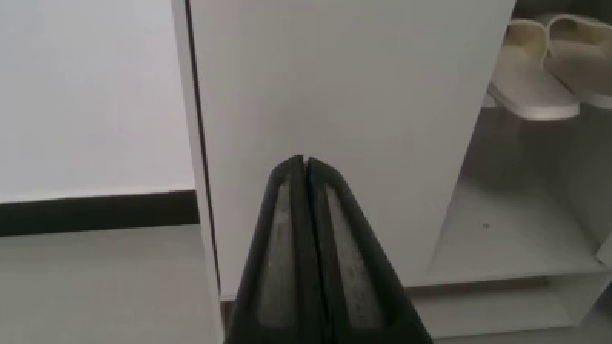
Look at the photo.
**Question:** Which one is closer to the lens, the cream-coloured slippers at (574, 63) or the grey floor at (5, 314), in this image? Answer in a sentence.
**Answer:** In the comparison between the cream-coloured slippers at (574, 63) and the grey floor at (5, 314), the closer to the camera is the cream-coloured slippers.

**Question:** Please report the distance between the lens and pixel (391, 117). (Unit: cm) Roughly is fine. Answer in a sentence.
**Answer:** Pixel (391, 117) is at a depth of 50cm.

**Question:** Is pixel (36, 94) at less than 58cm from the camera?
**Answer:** no

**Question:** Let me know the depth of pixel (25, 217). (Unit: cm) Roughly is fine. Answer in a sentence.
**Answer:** The camera is separated from pixel (25, 217) by 87cm.

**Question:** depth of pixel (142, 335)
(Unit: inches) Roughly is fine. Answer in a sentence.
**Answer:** The depth of pixel (142, 335) is 31in.

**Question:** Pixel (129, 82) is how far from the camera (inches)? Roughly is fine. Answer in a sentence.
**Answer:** Pixel (129, 82) appears at a camera distance of 30in.

